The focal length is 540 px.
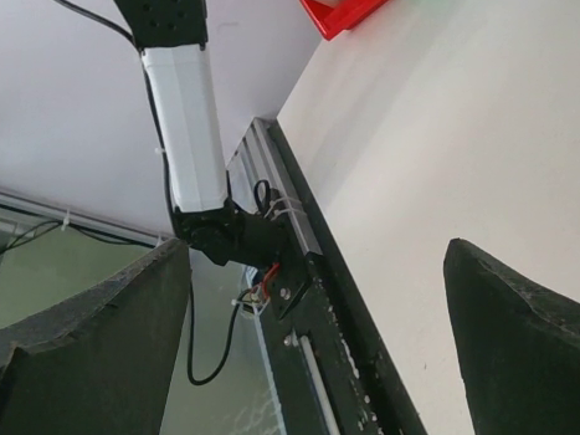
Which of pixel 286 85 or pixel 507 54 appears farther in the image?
pixel 286 85

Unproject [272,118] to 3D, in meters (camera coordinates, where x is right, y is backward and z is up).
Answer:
(-0.029, -0.930, 0.173)

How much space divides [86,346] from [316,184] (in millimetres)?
599

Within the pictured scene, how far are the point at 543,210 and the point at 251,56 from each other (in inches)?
23.73

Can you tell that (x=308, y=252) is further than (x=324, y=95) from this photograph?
No

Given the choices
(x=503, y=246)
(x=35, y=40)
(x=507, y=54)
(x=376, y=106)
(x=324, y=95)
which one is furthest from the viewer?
(x=35, y=40)

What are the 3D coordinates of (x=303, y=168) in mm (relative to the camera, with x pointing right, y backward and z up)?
(20, -719, 67)

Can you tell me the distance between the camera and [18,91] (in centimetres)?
82.2

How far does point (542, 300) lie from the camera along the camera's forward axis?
9.7cm

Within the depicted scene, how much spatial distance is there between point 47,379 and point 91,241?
994 millimetres

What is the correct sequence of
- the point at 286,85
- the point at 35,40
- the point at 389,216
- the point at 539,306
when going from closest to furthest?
the point at 539,306 → the point at 389,216 → the point at 35,40 → the point at 286,85

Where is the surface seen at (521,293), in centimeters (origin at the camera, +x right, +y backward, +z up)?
(4.4, -9.9, -1.4)

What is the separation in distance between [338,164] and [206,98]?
20.2cm

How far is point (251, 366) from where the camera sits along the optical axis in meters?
0.67

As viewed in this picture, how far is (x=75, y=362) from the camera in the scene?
0.267ft

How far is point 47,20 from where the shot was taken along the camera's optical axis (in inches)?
30.26

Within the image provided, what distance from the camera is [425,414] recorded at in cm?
41.3

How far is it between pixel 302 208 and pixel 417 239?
23.3cm

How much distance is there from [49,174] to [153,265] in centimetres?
87.7

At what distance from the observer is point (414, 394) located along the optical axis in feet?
1.41

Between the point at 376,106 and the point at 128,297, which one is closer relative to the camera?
the point at 128,297

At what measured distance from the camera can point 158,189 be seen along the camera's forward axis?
969 mm

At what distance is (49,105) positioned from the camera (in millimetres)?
842
